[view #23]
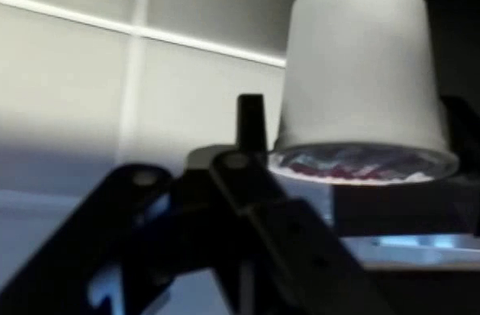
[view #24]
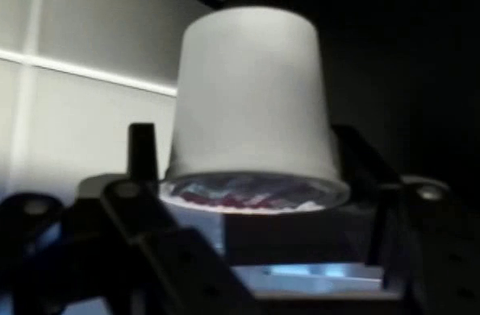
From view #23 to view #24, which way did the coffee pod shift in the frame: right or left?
Left.

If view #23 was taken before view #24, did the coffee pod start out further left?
No.

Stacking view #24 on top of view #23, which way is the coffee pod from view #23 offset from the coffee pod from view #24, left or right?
Right.

